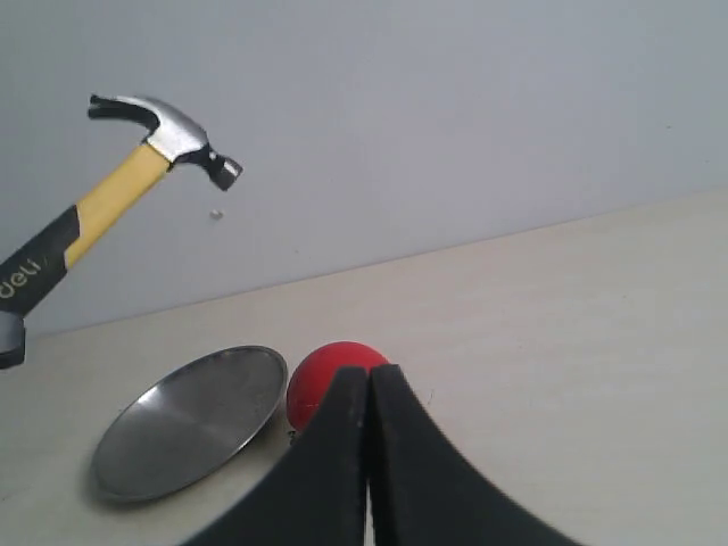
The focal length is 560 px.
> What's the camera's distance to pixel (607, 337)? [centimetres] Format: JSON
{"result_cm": 45.9}
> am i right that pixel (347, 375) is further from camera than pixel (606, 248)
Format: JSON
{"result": false}
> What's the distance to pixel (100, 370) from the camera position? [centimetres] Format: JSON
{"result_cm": 75.2}
